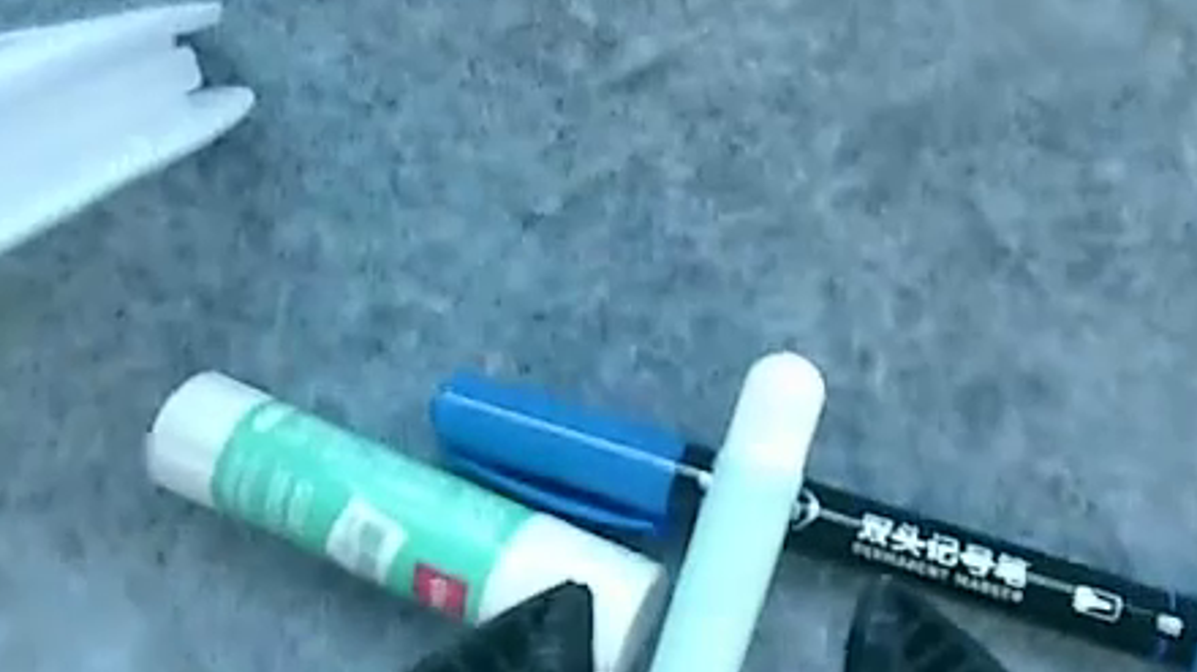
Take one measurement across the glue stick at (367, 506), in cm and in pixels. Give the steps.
True size: about 8.3 cm
Edge pixels: (158, 411), (646, 632)
Size in the image = sqrt((646 - 158)^2 + (632 - 411)^2) = 536 px
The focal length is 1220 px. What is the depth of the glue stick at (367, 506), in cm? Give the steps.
Depth = focal length * true size / size in the image = 1220 * 8.3 / 536 = 18.9 cm
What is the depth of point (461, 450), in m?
0.187
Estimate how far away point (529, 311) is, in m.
0.194
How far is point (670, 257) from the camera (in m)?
0.189
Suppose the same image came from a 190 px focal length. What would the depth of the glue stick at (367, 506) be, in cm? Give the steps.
Depth = focal length * true size / size in the image = 190 * 8.3 / 536 = 2.9 cm
